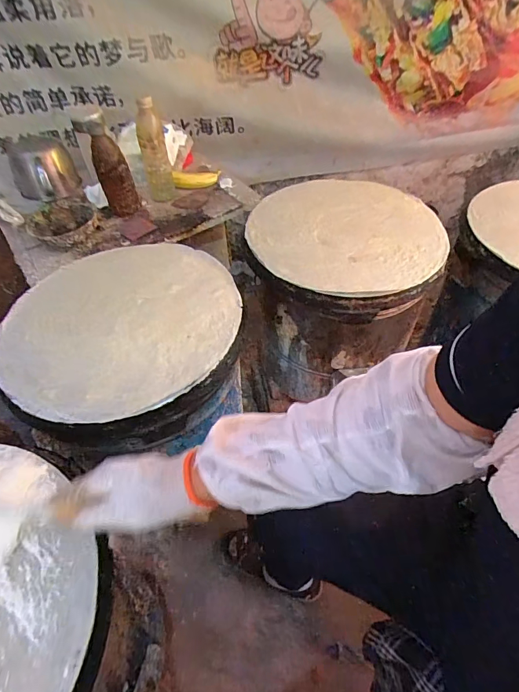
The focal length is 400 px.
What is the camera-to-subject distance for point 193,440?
0.659 metres

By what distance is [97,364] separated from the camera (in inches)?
23.04

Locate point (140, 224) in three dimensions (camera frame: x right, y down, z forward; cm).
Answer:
(-27.5, -28.1, 92.8)

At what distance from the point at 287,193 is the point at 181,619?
3.402 ft

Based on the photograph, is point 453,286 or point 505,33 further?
point 505,33

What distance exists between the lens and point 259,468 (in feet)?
1.183

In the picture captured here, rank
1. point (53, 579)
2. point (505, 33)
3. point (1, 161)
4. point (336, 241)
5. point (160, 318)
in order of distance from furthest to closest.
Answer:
point (505, 33) → point (1, 161) → point (336, 241) → point (160, 318) → point (53, 579)

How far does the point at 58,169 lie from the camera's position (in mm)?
963

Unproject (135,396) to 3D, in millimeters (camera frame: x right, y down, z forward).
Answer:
(-171, 70, 550)

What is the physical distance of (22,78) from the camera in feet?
3.607

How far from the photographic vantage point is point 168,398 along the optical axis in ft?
1.806

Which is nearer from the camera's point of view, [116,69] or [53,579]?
[53,579]

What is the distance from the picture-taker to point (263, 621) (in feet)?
3.176

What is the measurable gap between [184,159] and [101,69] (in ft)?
0.985

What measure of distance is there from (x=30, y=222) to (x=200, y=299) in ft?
1.743

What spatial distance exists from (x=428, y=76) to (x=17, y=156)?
3.746 feet

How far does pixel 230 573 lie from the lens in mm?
1053

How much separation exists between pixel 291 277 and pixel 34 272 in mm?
560

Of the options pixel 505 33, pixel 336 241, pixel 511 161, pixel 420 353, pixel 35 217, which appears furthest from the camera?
pixel 511 161

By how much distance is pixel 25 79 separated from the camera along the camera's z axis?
1.099 m

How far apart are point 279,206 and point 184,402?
1.637 feet

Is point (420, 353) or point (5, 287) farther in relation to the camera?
point (5, 287)

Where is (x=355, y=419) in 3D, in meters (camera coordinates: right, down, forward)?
(0.088, 0.067, 0.365)
